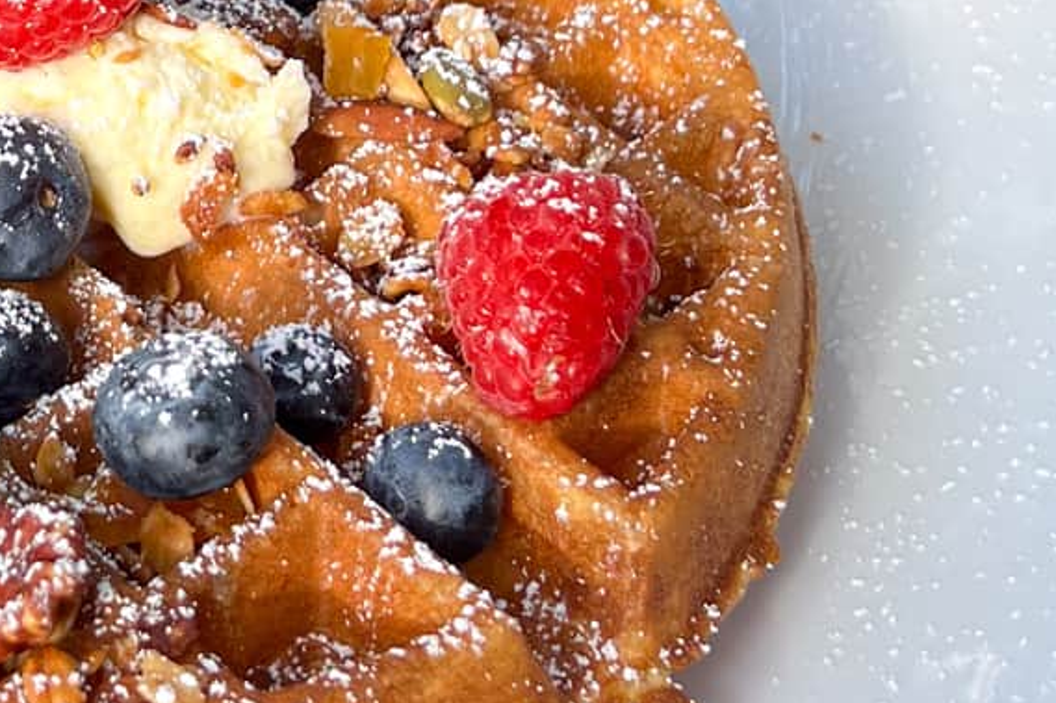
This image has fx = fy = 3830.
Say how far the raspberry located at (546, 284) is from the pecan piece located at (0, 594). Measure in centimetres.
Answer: 6.7
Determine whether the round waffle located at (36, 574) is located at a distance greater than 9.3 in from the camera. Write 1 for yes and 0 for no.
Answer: 1
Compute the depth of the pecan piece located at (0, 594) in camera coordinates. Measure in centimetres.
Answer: 39.2
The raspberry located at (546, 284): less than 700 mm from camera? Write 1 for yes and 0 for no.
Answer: 1
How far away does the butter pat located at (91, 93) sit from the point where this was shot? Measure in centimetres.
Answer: 42.8
